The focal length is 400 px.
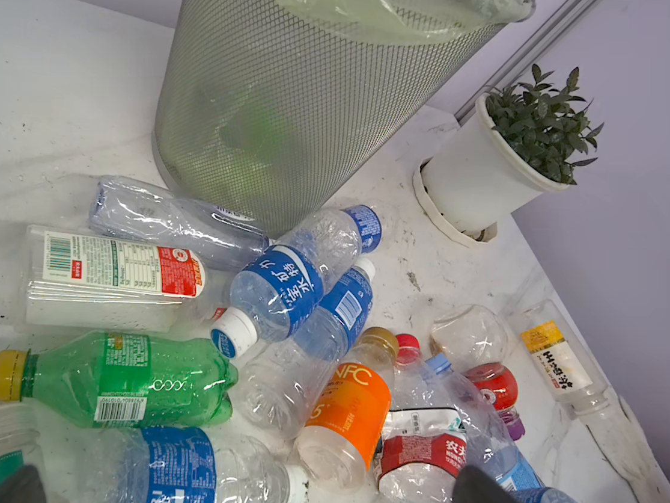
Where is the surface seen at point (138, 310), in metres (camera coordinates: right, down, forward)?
(-0.146, 0.041, 0.278)

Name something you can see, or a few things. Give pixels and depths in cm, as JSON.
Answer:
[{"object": "green bottle", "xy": [123, 382], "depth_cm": 24.0}]

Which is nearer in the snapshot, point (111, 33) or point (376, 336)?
point (376, 336)

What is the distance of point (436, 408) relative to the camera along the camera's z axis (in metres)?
0.408

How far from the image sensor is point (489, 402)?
1.575ft

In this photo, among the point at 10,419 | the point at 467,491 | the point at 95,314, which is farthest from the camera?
the point at 95,314

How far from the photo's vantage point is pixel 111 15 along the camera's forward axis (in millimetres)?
491

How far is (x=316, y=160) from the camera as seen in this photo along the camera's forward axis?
0.355 meters

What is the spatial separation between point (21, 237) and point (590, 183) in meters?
0.895

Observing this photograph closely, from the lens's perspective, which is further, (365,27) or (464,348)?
(464,348)

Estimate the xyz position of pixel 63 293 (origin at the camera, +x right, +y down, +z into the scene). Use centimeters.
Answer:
(-18.2, 2.7, 24.1)

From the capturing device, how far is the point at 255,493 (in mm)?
273

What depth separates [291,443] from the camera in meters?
0.355

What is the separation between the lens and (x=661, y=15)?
2.522 ft

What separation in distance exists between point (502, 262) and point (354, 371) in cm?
46.0

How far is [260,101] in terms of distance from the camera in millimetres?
313

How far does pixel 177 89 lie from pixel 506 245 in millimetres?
622

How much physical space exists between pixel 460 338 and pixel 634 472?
325 millimetres
